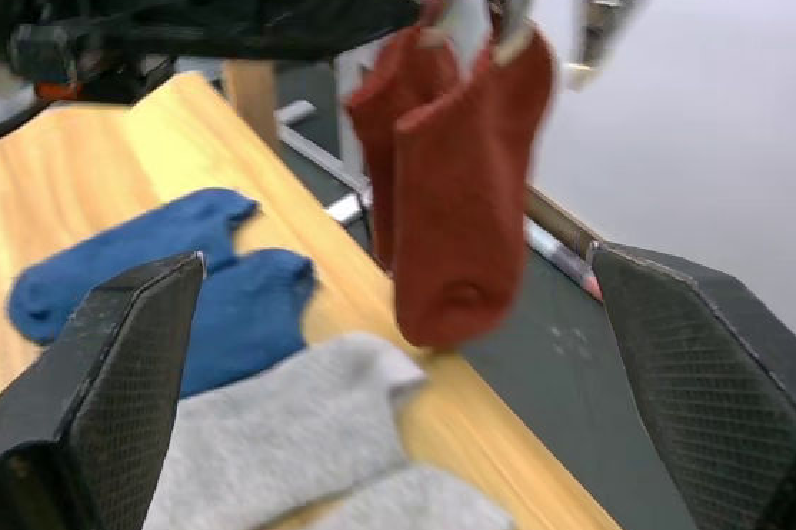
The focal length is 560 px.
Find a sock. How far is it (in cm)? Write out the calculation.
Position in the image: (280, 440)
Endpoints: (244, 380), (301, 505)
Apparent span = sqrt((301 - 244)^2 + (505 - 380)^2) = 137 px
Real span: about 7.5 cm
Depth = focal length * real span / apparent span = 560 * 7.5 / 137 = 30.7 cm
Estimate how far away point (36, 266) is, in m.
0.382
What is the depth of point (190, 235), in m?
0.410
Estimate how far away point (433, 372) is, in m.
0.326
